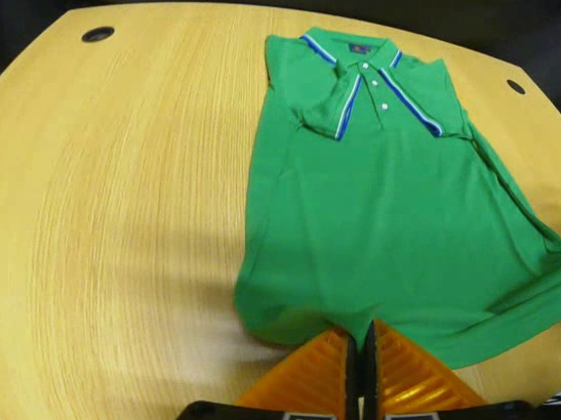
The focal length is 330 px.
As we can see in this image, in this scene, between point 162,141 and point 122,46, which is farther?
point 122,46

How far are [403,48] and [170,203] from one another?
0.507 meters

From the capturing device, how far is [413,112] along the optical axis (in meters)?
0.369

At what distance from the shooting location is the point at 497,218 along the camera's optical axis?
0.967 ft

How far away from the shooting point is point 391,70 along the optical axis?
1.368 ft

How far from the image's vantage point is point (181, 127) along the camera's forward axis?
1.010 feet

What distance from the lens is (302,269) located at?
245 millimetres

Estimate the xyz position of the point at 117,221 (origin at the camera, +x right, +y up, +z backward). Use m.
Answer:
(-0.135, -0.012, -0.246)

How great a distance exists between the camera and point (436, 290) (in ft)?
0.808

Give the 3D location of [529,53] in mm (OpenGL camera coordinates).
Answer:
(606, 463, -564)

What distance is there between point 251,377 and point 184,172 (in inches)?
7.59

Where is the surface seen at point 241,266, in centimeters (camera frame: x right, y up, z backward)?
(-3.0, -4.8, -24.3)

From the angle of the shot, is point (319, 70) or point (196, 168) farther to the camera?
point (319, 70)

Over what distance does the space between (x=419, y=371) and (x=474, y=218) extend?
0.255 m

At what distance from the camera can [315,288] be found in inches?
9.36

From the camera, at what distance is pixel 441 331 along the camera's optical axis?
8.60 inches

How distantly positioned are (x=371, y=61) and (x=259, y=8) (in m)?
0.258

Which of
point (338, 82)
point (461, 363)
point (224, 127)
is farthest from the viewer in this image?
point (338, 82)

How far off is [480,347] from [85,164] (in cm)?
38.4

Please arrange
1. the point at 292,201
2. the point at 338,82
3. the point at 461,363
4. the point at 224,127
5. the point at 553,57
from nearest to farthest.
the point at 461,363
the point at 292,201
the point at 224,127
the point at 338,82
the point at 553,57

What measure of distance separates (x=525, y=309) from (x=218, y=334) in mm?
242

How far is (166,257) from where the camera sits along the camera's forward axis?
238mm

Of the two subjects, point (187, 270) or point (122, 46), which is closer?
point (187, 270)
